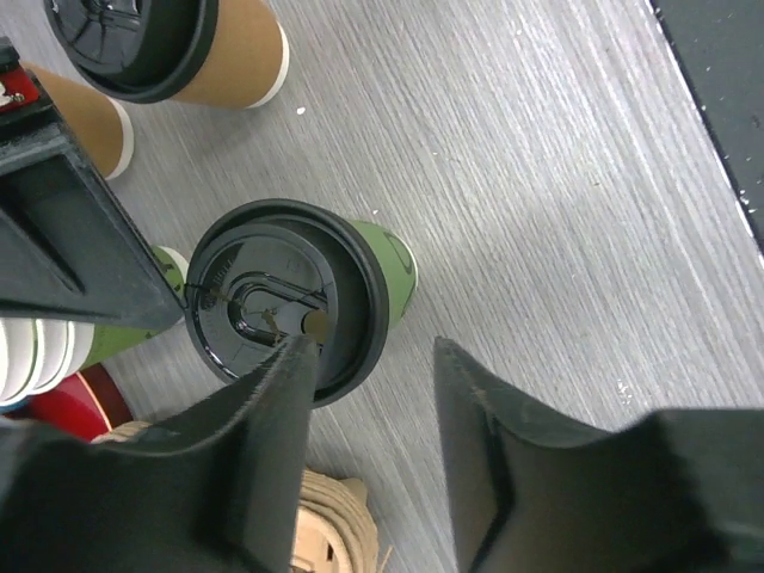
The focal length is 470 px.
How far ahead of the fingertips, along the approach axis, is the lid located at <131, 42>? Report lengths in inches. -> In the gripper's forward direction, the gap from the tips to the lid located at <131, 42> measures 5.2 inches.
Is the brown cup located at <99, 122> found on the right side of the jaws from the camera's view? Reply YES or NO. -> NO
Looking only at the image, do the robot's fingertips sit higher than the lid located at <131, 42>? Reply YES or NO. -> NO.
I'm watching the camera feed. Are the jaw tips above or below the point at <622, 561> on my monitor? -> In the camera image, the jaw tips are above the point at <622, 561>.
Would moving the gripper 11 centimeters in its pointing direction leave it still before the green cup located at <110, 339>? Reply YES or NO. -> NO
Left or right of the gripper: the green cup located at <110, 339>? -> With respect to the fingers, the green cup located at <110, 339> is located on the left.
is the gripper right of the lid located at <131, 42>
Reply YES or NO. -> YES
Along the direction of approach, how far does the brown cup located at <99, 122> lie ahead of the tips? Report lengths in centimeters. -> The remaining forward travel before the fingers are even with the brown cup located at <99, 122> is 20.5 centimeters.
